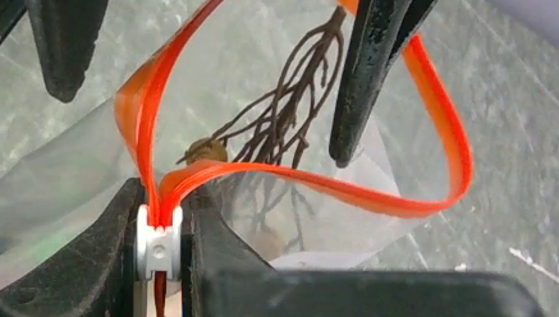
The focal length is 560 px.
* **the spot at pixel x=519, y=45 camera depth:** 66.8 cm
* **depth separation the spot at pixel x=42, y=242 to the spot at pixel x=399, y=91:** 22.7 cm
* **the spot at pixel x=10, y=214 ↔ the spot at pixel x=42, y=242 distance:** 3.0 cm
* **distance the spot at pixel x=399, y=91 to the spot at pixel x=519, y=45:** 19.8 cm
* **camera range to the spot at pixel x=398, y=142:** 53.9 cm
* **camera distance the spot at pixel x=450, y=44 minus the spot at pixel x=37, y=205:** 27.6 cm
